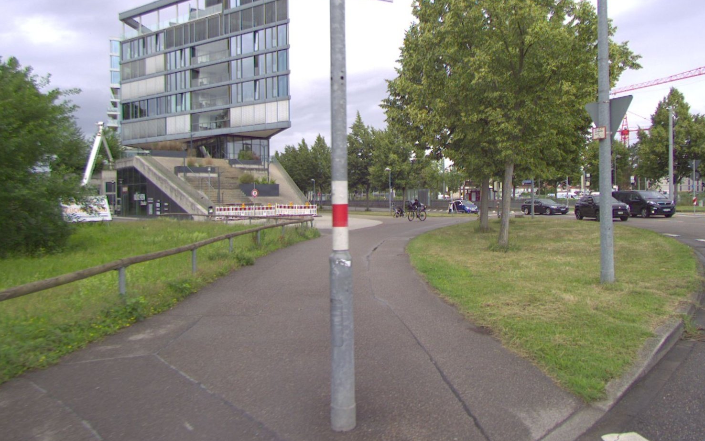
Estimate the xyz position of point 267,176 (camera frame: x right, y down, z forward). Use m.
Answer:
(-9.79, -4.88, 54.53)

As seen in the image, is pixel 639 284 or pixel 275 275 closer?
pixel 639 284

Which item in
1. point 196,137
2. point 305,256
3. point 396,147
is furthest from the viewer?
point 196,137

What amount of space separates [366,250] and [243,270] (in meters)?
4.82

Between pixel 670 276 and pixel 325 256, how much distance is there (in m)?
7.51

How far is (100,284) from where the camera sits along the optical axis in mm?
7391

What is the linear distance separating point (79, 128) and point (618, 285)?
88.4 metres

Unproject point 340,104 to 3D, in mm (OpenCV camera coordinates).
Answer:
(-85, -743, 3130)

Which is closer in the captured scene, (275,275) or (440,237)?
(275,275)

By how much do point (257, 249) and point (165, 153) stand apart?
144 feet

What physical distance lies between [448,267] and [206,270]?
16.7ft

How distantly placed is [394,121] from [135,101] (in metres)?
59.8

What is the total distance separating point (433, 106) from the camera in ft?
48.9

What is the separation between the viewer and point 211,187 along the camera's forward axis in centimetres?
4533

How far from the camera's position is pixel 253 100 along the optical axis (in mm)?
57482

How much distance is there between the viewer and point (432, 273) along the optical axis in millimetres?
9584

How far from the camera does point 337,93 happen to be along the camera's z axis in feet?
10.2

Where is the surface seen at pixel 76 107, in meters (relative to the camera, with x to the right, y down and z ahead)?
(-10.23, -4.03, 17.23)

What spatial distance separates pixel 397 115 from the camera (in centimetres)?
2050

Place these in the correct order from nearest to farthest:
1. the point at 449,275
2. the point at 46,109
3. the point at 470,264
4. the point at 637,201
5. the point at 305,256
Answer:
1. the point at 449,275
2. the point at 470,264
3. the point at 305,256
4. the point at 46,109
5. the point at 637,201

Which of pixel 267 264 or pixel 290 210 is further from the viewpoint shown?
pixel 290 210

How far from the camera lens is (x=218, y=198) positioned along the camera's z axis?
4206 cm

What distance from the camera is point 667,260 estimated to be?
10091 millimetres
